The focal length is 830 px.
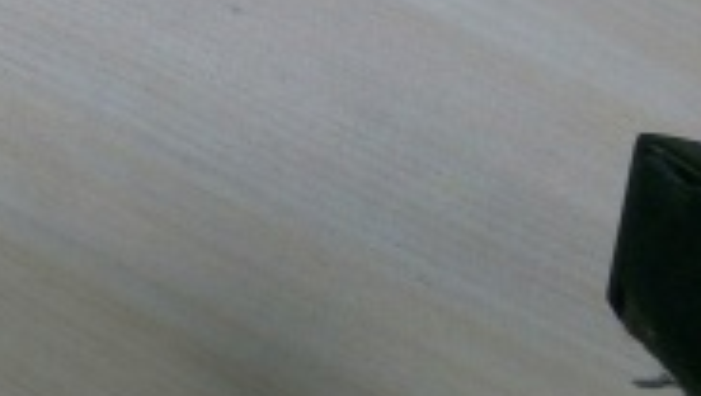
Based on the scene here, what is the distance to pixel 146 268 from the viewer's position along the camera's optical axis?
0.503ft

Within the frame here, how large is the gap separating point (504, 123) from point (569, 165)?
15 millimetres

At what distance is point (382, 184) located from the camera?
167 mm

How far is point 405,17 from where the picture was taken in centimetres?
17.6

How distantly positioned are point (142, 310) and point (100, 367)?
0.50 inches

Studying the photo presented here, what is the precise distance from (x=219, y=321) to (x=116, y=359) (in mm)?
20

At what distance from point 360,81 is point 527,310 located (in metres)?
0.053

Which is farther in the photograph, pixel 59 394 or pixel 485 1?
pixel 485 1

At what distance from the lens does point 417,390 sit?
0.160 metres

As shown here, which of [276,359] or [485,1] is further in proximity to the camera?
[485,1]

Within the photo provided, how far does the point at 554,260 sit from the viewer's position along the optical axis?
17.1 cm

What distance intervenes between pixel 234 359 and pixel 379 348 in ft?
0.088

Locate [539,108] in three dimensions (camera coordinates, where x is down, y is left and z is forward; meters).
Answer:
(-0.018, -0.037, 0.178)

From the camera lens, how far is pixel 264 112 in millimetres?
165

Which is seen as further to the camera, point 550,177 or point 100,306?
point 550,177

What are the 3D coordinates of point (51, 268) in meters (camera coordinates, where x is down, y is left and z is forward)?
(0.014, 0.056, 0.149)

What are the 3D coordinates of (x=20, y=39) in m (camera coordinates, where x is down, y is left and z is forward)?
(-0.032, 0.066, 0.157)

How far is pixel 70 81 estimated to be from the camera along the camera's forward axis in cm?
15.8

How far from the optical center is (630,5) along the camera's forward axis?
0.615 feet

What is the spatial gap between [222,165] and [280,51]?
0.089ft

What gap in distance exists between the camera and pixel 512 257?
0.556 ft
